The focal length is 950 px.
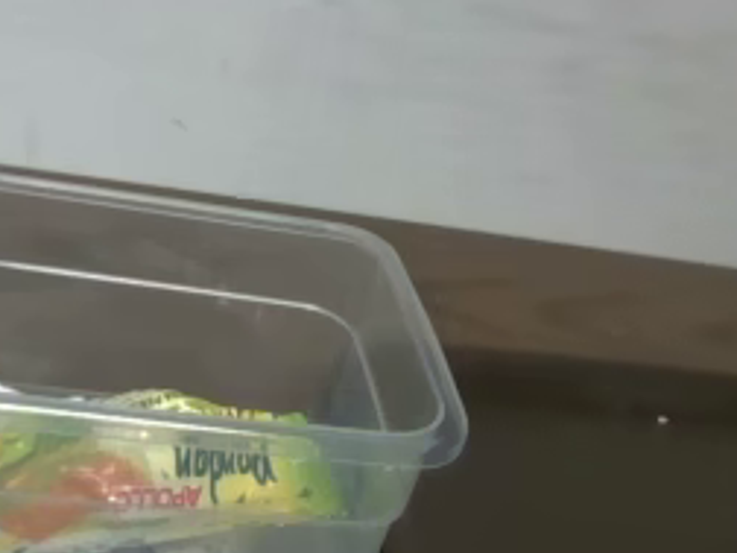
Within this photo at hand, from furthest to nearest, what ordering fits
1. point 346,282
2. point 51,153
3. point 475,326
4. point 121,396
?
1. point 51,153
2. point 475,326
3. point 121,396
4. point 346,282

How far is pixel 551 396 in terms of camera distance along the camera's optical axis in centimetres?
47.2

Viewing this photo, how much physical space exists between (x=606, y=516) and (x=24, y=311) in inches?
9.74

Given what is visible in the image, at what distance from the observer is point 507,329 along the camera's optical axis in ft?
1.761

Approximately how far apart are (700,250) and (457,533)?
1.293ft

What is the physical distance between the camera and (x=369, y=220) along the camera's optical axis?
2.032 ft

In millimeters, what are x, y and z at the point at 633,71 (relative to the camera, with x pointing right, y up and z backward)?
(159, 124, -619)

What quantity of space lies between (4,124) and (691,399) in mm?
413

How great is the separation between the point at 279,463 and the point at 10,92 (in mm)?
394

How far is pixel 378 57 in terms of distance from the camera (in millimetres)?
583

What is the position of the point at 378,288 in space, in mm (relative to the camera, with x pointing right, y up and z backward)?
(2, -4, -326)

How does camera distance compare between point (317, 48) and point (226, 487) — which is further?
point (317, 48)

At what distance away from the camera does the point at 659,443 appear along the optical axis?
46.1 centimetres

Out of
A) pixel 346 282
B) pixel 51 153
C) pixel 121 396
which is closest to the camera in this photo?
pixel 346 282

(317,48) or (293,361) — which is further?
(317,48)

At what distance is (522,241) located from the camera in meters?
0.653

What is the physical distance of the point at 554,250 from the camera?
652 millimetres

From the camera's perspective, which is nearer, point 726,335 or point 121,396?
point 121,396

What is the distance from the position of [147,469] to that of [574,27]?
450 millimetres

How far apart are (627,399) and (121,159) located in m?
0.323

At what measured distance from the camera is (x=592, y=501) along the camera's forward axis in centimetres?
40.7

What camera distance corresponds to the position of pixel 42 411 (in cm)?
21.6

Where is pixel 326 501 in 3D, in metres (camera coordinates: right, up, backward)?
(-0.012, -0.060, -0.251)
